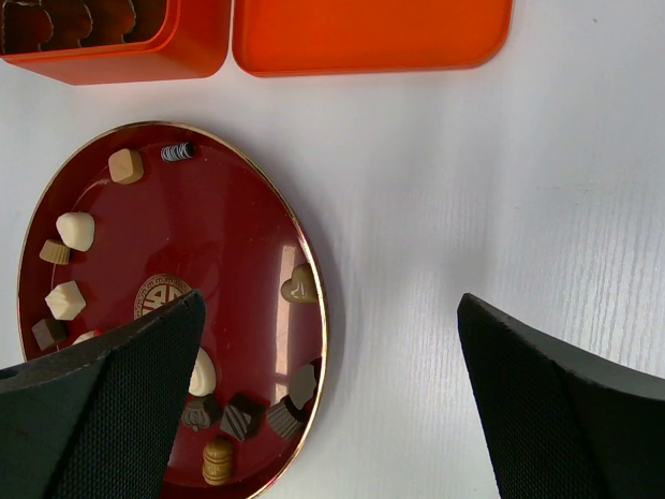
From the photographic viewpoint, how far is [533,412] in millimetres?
90

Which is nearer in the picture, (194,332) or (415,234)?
(194,332)

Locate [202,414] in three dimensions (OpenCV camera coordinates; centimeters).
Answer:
(-9.7, 12.3, 31.3)

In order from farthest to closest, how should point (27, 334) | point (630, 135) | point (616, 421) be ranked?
point (27, 334) → point (630, 135) → point (616, 421)

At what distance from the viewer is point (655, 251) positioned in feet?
0.72

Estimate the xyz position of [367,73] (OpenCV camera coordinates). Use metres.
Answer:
(0.023, -0.115, 0.274)

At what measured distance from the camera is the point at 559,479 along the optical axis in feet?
0.26

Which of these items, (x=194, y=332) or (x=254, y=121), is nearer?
(x=194, y=332)

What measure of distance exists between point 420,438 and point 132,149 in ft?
1.01

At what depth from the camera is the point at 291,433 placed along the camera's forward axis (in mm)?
286

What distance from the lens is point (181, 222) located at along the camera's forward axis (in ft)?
1.09

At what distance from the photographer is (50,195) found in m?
0.36

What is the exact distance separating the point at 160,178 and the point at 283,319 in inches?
6.05

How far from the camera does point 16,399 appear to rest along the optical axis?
0.06 metres

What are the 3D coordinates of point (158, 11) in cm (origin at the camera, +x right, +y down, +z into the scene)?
(-11.8, -16.1, 28.3)

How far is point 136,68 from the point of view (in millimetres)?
312

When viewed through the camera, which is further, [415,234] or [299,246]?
[299,246]

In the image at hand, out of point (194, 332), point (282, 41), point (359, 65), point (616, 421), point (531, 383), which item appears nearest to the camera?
point (616, 421)

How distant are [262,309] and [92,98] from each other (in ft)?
0.81

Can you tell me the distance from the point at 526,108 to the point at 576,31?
0.05 meters

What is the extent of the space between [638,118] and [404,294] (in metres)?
0.16

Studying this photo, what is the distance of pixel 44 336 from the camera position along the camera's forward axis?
37.3 centimetres
